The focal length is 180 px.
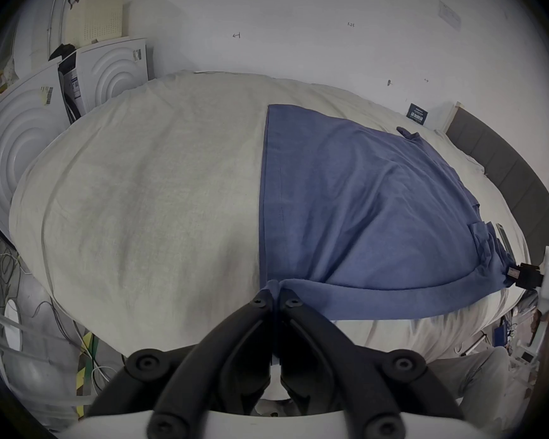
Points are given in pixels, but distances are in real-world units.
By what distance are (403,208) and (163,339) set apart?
1.040ft

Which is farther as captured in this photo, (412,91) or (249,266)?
(412,91)

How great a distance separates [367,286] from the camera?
0.148 m

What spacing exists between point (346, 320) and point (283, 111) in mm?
399

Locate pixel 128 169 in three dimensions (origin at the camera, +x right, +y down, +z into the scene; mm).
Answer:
(-217, -71, 202)

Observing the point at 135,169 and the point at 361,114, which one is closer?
the point at 135,169

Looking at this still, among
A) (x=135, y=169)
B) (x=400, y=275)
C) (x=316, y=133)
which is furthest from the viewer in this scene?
(x=316, y=133)

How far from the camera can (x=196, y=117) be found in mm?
315

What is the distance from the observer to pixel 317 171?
0.786ft

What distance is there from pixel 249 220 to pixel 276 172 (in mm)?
82

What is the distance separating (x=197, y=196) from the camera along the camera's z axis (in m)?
0.191

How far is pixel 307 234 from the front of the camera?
177mm

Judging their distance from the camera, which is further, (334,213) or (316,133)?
(316,133)

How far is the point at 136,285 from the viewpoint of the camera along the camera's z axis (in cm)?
12.4

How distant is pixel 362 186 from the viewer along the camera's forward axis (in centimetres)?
23.5

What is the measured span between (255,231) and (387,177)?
0.235m

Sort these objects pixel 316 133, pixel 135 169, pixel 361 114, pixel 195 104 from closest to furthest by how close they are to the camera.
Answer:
pixel 135 169, pixel 316 133, pixel 195 104, pixel 361 114

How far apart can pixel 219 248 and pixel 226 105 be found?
1.222 feet

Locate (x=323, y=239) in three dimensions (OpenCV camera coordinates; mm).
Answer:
(49, 20, 176)

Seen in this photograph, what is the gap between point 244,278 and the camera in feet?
0.479

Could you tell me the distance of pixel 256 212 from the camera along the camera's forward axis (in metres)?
0.186

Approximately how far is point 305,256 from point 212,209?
0.349 ft

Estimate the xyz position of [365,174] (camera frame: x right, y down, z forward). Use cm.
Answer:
(14.3, -6.9, 25.2)
